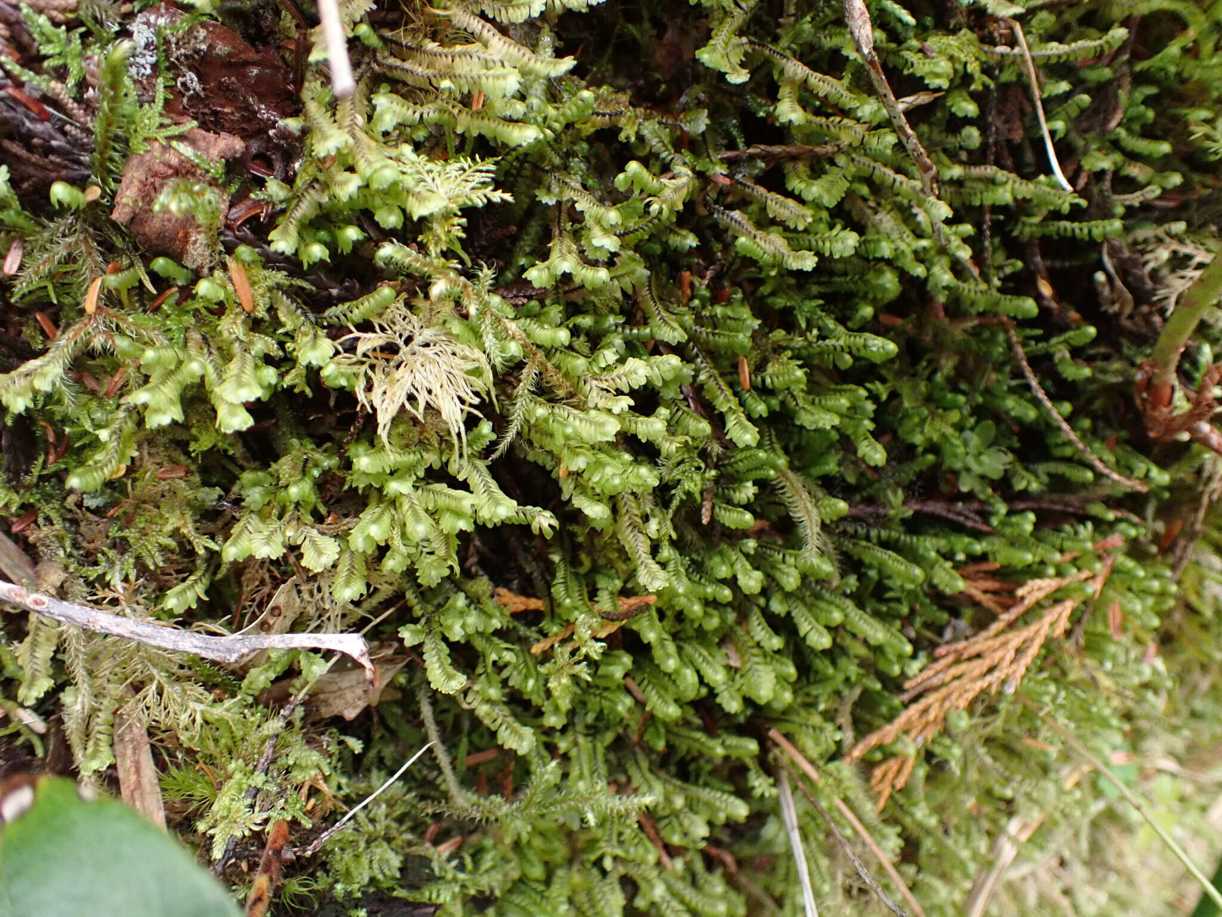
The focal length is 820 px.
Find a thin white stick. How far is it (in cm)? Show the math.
Location: (1039, 104)
Edge pixels: (1014, 19), (1065, 190)
Size in the image = √((1065 - 1014)² + (190 - 19)²) = 178 px
True size ≈ 2.9 cm
Distance = focal length · true size / size in the image = 820 · 2.9 / 178 = 13.4 cm
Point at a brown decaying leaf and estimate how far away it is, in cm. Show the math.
Location: (343, 686)
Edge pixels: (261, 702), (406, 663)
Size in the image = √((406 - 261)² + (702 - 663)²) = 150 px
True size ≈ 2.3 cm
Distance = focal length · true size / size in the image = 820 · 2.3 / 150 = 12.6 cm
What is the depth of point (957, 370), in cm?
15.0
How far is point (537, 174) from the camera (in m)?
0.118
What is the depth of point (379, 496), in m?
0.113
